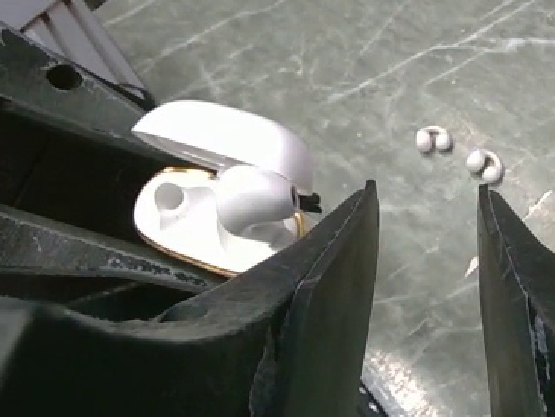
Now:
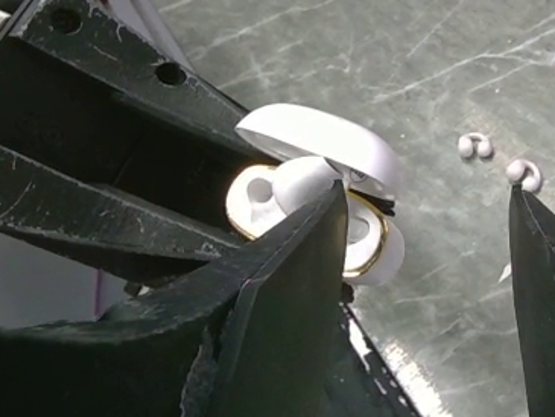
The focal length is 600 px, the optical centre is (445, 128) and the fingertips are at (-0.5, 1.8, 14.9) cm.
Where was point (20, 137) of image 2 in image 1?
out of view
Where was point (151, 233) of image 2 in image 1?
[50, 252]
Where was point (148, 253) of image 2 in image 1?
[48, 274]
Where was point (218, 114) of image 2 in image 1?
[119, 118]
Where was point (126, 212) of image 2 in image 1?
[21, 231]
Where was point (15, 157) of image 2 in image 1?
out of view
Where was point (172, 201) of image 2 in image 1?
[81, 217]
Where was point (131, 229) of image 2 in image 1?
[27, 249]
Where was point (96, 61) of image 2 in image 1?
out of view
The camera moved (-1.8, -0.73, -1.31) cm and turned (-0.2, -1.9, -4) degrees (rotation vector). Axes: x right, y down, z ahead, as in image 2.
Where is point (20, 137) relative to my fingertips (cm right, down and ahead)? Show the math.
In image 1: out of view, so can't triangulate
Depth by eye ≈ 18.2 cm
Right of the camera ≈ -13.1 cm
Down from the camera ≈ 0.3 cm
Offset = (right, down, depth) − fingertips = (-13.1, 0.3, 18.2) − (-0.5, 1.8, 14.9) = (-12.6, -1.5, 3.3) cm
Would closing now pinch that exact spot? no
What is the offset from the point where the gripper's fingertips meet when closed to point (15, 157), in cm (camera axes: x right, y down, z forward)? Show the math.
In image 1: out of view, so can't triangulate
Depth by eye ≈ 16.8 cm
Right of the camera ≈ -12.2 cm
Down from the camera ≈ 0.8 cm
Offset = (right, down, depth) − fingertips = (-12.2, 0.8, 16.8) − (-0.5, 1.8, 14.9) = (-11.7, -1.0, 1.9) cm
Would closing now pinch that exact spot? no
